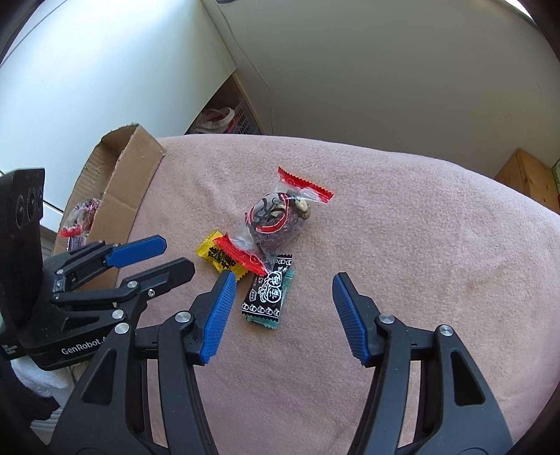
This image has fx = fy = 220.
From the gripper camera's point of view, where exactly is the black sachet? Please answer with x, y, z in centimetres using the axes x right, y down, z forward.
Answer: (-1.0, 5.0, 15.0)
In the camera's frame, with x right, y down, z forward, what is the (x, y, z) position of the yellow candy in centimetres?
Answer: (-5.4, 3.0, 17.8)
